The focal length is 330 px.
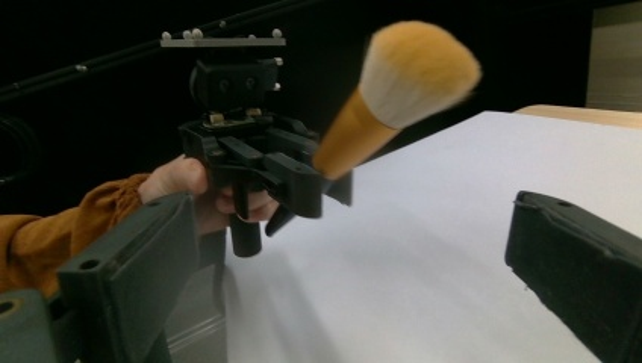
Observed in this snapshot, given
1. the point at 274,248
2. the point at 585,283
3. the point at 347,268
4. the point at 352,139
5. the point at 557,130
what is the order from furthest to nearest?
the point at 557,130, the point at 274,248, the point at 347,268, the point at 352,139, the point at 585,283

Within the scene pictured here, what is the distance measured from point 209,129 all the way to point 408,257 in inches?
8.08

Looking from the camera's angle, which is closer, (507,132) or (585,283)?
(585,283)

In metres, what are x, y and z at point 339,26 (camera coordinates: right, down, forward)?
(0.068, -0.538, 1.142)

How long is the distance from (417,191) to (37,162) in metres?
1.191

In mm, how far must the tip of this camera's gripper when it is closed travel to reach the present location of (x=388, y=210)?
283

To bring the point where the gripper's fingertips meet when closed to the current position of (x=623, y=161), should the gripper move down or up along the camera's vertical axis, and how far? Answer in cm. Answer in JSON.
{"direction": "up", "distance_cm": 2.7}

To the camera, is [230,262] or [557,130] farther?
[557,130]

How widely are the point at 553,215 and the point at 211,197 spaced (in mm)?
224

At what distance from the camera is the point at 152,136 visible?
107.3 cm

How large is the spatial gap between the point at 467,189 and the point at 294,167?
0.285 m

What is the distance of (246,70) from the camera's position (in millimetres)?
222

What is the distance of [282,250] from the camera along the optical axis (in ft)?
1.243

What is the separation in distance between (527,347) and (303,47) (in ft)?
3.645

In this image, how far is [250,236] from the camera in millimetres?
270

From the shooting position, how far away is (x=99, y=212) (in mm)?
268

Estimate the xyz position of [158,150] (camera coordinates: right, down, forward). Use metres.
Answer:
(-0.539, -0.101, 1.092)

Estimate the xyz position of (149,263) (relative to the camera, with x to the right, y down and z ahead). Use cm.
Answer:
(-3.2, 1.6, 6.1)

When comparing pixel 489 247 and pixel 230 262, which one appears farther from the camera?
pixel 230 262

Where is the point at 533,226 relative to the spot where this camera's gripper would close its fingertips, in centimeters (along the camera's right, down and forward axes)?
(4.3, 0.5, -3.3)

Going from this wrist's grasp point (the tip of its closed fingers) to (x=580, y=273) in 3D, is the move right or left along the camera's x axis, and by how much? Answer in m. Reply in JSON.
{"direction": "right", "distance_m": 0.045}

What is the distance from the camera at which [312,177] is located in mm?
146

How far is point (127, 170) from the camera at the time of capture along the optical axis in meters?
1.092

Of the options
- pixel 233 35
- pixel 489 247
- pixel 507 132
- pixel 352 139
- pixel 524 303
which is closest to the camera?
pixel 352 139

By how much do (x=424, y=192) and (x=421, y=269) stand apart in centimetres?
13.6

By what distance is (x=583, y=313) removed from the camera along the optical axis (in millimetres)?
67

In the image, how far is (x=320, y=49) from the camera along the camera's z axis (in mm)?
1152
